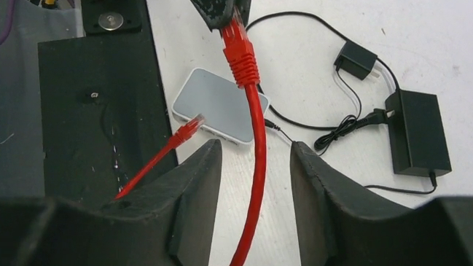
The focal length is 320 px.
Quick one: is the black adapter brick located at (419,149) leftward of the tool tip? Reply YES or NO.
NO
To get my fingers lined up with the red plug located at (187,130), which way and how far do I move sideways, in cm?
8.1 cm to the left
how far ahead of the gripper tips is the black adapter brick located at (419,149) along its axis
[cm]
Around 12.4 cm
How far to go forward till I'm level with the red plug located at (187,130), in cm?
Around 13.0 cm
